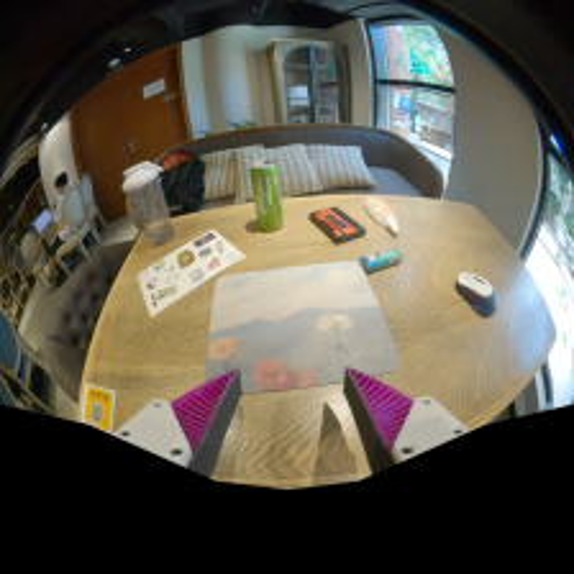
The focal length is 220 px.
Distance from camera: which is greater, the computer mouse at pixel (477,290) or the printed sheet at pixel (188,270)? printed sheet
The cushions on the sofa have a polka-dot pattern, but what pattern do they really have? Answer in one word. Striped
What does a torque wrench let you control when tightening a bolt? How tightly it is turned
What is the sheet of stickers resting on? The sheet of stickers is resting on the wooden table.
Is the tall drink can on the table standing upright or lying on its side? Standing upright
